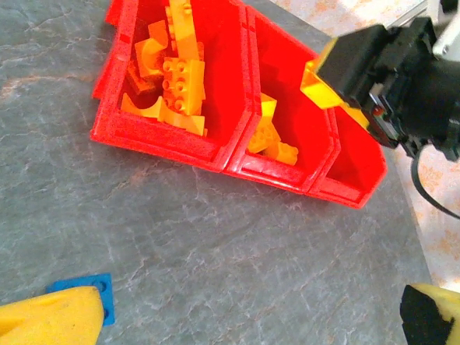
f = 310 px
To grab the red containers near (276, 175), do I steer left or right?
right
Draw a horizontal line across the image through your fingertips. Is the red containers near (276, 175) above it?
yes
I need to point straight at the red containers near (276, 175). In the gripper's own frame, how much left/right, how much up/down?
right: 3.0 cm and down: 6.2 cm
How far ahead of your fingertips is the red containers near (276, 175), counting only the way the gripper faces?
23.9 cm
